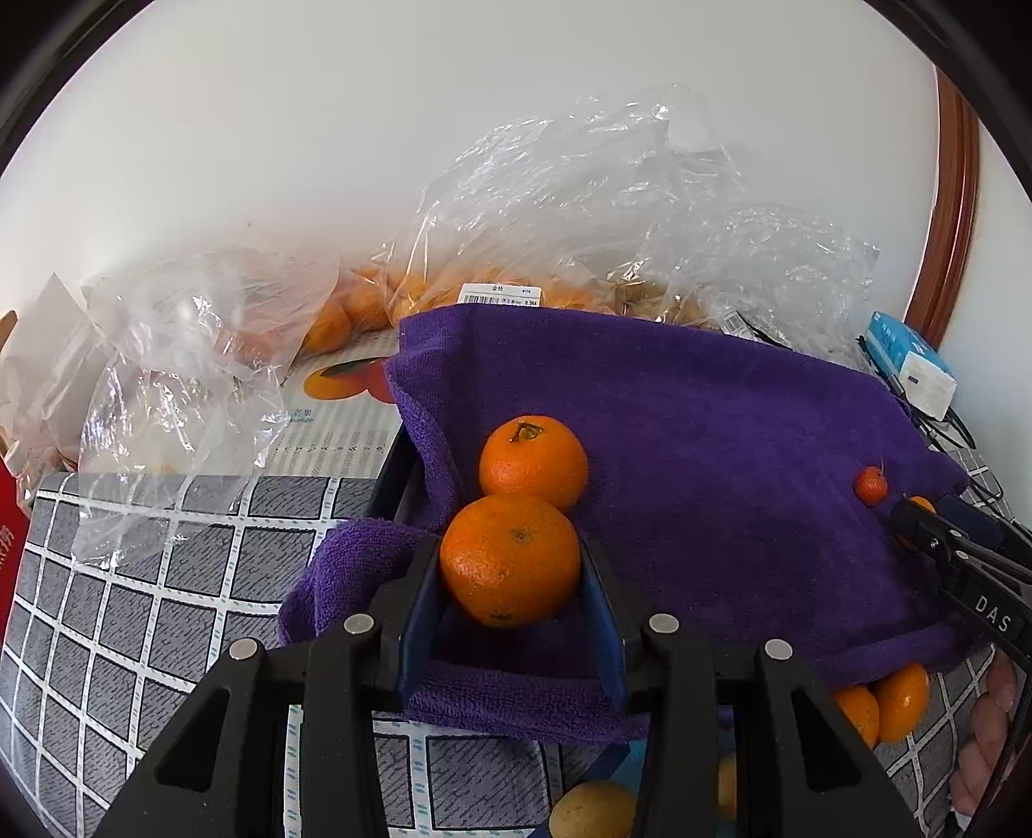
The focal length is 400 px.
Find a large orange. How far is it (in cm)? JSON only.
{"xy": [510, 551], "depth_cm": 9.8}
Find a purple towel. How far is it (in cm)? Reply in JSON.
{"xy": [725, 449], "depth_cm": 19.1}
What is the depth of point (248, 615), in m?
0.118
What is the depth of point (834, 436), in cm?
20.4
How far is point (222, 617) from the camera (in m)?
0.115
